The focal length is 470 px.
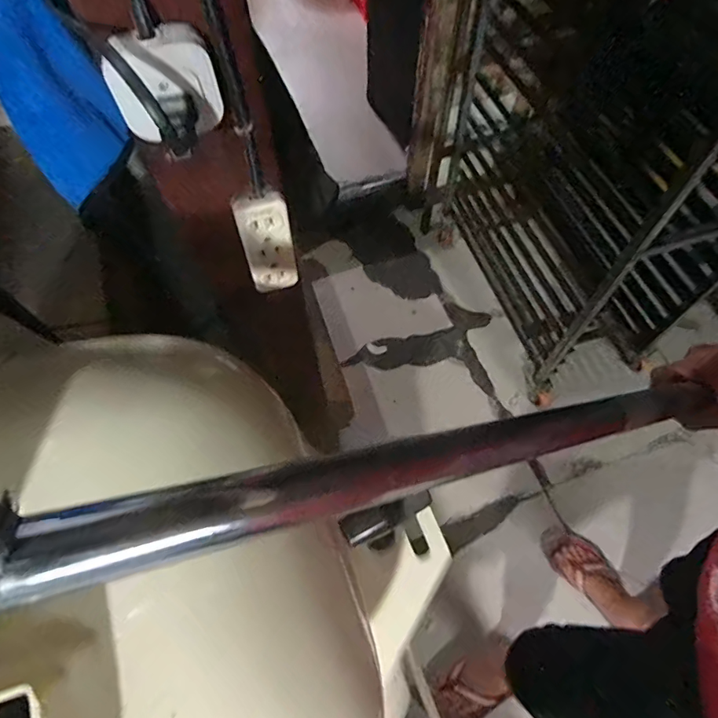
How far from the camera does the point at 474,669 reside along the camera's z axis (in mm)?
1116

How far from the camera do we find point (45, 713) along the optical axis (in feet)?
0.60

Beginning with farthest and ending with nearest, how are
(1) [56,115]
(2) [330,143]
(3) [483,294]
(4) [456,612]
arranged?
(2) [330,143], (3) [483,294], (4) [456,612], (1) [56,115]

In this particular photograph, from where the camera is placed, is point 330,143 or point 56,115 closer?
point 56,115

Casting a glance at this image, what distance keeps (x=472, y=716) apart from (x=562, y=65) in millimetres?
1491

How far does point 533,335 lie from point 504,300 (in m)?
0.17

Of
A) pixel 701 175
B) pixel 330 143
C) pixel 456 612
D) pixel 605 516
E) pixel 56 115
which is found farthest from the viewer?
pixel 330 143

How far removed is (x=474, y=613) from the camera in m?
1.20

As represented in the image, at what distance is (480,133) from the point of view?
134.7 centimetres

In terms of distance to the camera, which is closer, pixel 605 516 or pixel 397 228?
pixel 605 516

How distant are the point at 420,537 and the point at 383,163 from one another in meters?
1.83

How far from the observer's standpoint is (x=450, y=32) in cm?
122.6

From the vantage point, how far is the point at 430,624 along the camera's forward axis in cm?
115.3

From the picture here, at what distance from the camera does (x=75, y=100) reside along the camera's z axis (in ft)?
1.00

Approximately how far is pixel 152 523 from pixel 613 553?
1.38 meters

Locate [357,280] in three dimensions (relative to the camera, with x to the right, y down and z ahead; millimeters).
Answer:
(-7, -274, 1637)

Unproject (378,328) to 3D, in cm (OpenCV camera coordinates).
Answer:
(6.5, -10.2, 156.7)

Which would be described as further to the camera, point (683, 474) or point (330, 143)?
point (330, 143)

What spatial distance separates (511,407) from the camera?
1442 mm

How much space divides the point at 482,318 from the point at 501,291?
136mm

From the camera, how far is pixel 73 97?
0.30 metres

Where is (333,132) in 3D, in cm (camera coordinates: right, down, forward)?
(-11.0, -97.8, 201.4)

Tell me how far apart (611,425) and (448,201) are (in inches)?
55.19
